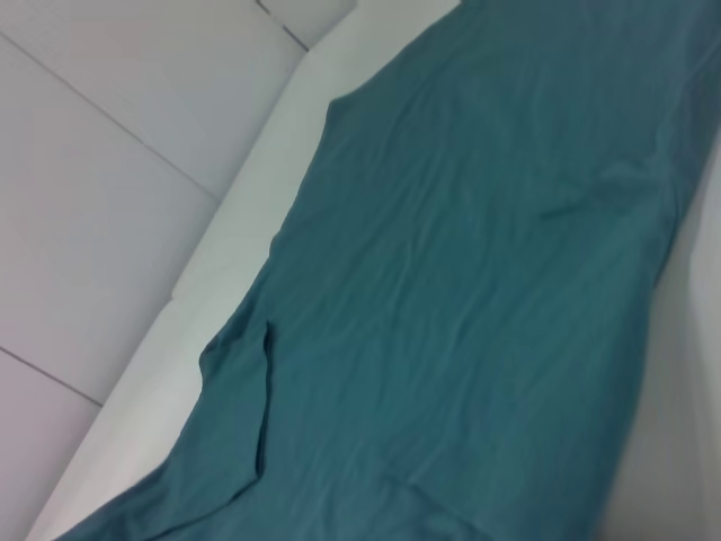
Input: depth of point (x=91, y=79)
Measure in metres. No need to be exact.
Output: 1.08m
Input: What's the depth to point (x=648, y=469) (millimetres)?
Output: 270mm
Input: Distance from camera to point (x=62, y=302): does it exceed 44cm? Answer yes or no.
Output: Yes
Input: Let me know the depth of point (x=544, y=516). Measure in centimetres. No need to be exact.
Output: 28cm
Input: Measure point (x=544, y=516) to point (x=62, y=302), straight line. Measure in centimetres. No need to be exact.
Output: 88cm
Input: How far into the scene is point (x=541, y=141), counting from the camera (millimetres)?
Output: 452mm
